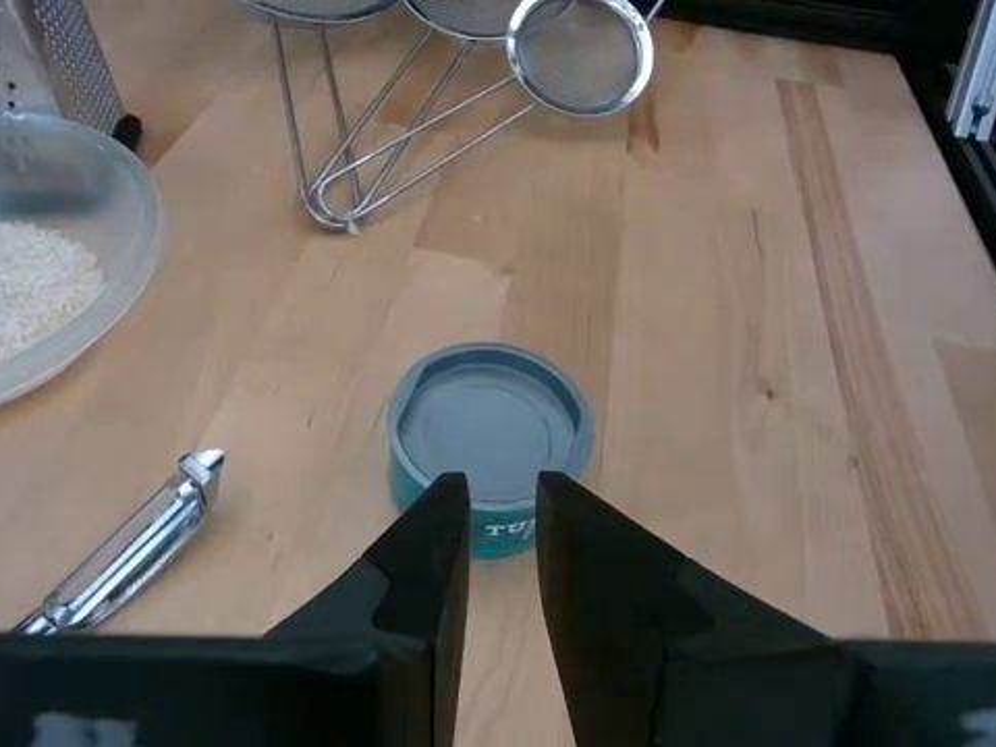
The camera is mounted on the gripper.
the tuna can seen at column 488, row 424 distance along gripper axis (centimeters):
10.4
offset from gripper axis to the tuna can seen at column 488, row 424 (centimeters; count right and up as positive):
0.7, -3.3
